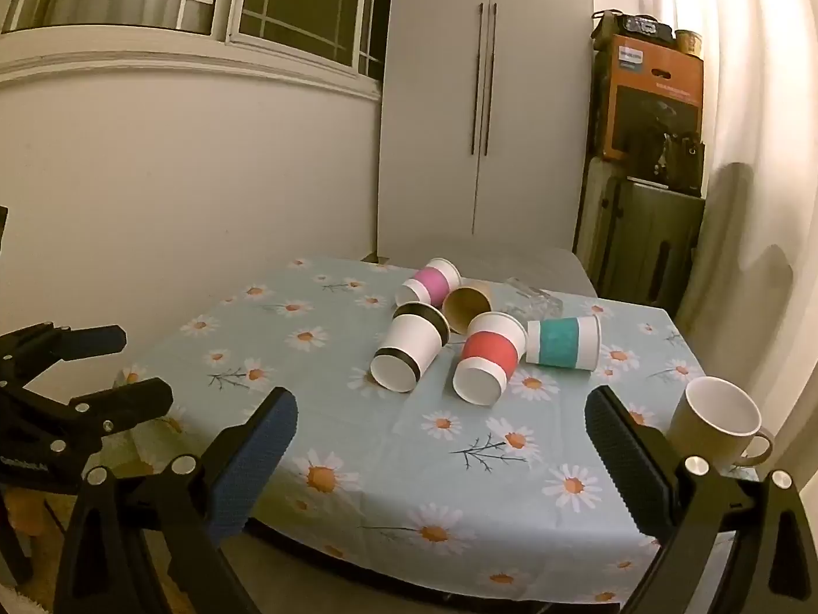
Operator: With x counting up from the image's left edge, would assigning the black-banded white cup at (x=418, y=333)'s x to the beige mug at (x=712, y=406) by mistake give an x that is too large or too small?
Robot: too small
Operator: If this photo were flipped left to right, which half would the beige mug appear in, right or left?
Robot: left
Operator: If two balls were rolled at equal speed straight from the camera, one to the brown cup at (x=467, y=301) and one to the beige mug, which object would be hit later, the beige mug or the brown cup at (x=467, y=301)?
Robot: the brown cup
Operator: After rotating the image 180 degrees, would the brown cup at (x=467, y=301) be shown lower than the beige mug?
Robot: yes
